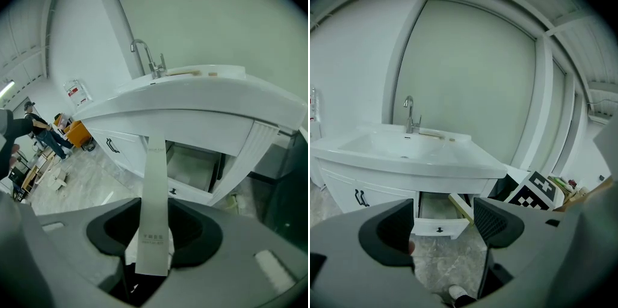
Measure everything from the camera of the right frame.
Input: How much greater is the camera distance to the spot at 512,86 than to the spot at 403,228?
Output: The spot at 512,86 is farther by 79.3 centimeters.
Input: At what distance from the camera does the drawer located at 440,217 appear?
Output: 48.9 centimeters, roughly.
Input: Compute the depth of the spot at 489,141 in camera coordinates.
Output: I'd say 104.0 centimeters.
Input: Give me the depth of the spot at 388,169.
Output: About 22.7 centimeters from the camera.
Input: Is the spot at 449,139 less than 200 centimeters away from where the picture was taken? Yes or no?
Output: Yes
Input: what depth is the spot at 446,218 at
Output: Its depth is about 49.7 centimeters.
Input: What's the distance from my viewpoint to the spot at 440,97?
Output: 72.0 centimeters.
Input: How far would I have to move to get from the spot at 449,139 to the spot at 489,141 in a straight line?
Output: Estimated: 51.5 centimeters.
